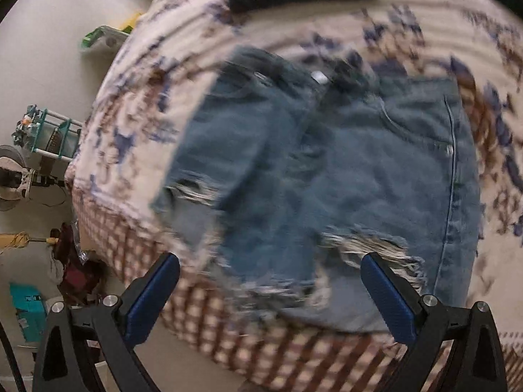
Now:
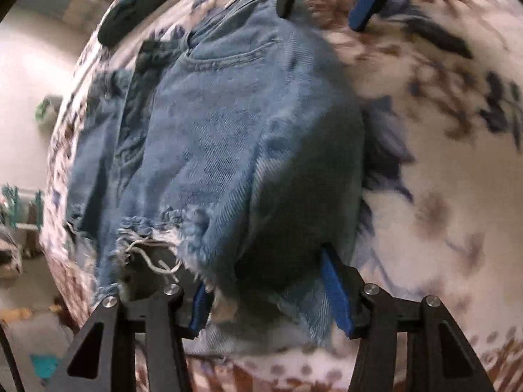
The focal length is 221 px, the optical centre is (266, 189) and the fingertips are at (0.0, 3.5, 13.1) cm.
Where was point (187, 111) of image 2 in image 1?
[382, 160]
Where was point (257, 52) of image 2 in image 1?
[436, 146]
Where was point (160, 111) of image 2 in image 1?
[352, 142]
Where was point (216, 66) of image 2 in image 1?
[407, 137]
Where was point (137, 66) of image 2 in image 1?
[327, 80]
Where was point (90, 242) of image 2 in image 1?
[217, 220]
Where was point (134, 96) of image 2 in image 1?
[318, 106]
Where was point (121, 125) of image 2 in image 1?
[303, 126]
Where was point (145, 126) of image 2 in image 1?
[325, 141]
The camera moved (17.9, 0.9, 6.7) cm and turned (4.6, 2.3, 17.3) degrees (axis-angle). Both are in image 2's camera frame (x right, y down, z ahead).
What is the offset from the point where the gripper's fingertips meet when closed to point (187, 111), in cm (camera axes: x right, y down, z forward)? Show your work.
In image 1: (382, 160)
Lens distortion: too large to triangulate
Depth by eye ≈ 15.9 cm
Right of the camera ≈ -6.3 cm
Down from the camera ≈ -6.2 cm
From the fingertips = (right, down, depth) - fingertips = (-6.3, -6.2, 15.9) - (0.0, 3.5, 13.1) = (-6.3, -9.7, 2.8) cm
Would closing now pinch that exact spot? no
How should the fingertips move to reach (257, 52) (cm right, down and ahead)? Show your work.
In image 1: (436, 146)
Lens distortion: too large to triangulate
Depth by eye ≈ 14.0 cm
Right of the camera ≈ -0.7 cm
Down from the camera ≈ -10.2 cm
From the fingertips = (right, down, depth) - fingertips = (-0.7, -10.2, 14.0) - (0.0, 3.5, 13.1) = (-0.7, -13.7, 0.9) cm
Would closing now pinch that exact spot? no
